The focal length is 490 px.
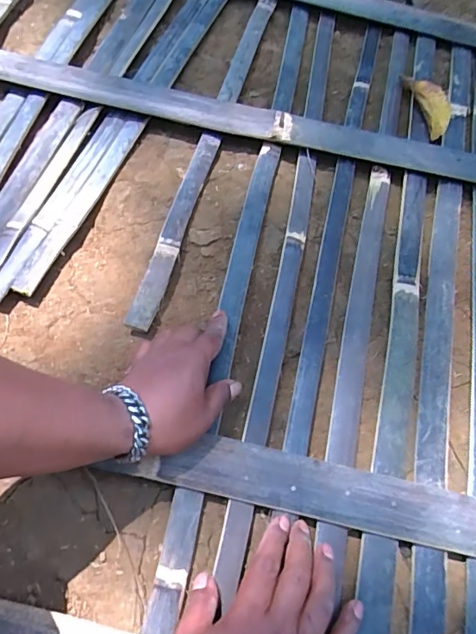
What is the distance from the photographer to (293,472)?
415 mm

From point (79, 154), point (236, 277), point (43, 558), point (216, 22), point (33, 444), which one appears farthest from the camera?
point (216, 22)

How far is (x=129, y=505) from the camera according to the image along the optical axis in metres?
0.416

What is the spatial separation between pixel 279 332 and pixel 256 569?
0.708 feet

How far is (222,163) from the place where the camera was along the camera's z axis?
0.602m

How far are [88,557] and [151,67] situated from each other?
0.587 metres

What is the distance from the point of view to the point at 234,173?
1.954 feet

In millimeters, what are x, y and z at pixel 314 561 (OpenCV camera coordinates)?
(59, 188, 376)

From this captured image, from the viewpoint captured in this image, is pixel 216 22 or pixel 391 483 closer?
pixel 391 483

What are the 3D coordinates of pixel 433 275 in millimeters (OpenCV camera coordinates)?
(210, -45, 527)

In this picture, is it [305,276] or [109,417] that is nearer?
[109,417]

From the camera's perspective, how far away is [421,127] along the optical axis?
628 millimetres

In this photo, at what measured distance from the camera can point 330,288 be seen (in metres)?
0.521

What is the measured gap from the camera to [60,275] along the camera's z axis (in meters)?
0.529

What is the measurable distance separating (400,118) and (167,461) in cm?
52.9

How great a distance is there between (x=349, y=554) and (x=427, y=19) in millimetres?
723

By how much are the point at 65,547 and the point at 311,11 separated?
0.766 meters

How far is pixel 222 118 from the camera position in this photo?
23.28 inches

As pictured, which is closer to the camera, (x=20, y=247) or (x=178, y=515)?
(x=178, y=515)

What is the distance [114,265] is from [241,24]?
434mm

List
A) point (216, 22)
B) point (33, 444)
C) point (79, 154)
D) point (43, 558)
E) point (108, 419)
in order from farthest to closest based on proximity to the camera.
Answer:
point (216, 22)
point (79, 154)
point (43, 558)
point (108, 419)
point (33, 444)

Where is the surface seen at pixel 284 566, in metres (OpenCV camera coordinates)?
(0.035, 0.186, 0.365)

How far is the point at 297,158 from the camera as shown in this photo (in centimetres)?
60.0
